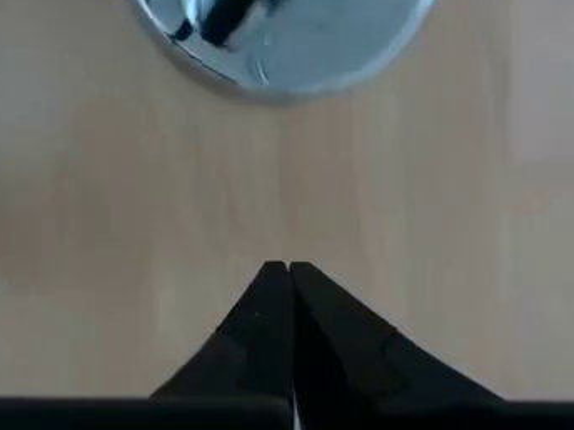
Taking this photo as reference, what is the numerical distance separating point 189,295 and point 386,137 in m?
0.085

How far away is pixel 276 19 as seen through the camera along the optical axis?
167mm

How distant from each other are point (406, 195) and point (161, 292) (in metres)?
0.090

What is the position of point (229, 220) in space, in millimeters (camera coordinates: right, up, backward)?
(-19, -2, -176)

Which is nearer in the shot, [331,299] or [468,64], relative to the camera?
[331,299]

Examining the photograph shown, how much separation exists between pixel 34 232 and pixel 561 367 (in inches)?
8.04

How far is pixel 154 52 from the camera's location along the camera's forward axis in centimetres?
16.0

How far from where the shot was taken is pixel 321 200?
185 millimetres

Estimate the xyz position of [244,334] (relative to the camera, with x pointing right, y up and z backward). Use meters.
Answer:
(-0.006, -0.016, -0.075)

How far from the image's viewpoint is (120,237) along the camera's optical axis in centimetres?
16.6

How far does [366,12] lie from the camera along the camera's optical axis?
0.177 metres

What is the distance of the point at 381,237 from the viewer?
0.638ft

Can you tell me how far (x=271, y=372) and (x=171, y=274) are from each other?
11.3 cm

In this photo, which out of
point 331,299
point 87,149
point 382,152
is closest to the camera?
point 331,299

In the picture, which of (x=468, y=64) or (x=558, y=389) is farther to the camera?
(x=558, y=389)

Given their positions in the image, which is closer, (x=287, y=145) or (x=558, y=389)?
(x=287, y=145)

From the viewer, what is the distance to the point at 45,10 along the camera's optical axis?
14.9 centimetres

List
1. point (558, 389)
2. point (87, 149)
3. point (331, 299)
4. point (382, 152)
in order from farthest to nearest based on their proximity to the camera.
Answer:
point (558, 389) > point (382, 152) > point (87, 149) > point (331, 299)

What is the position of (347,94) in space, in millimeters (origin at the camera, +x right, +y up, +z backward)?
(20, 40, -182)

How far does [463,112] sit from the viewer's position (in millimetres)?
197

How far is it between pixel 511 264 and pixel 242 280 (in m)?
0.104

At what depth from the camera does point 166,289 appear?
6.82 inches

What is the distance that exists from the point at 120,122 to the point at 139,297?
56 mm
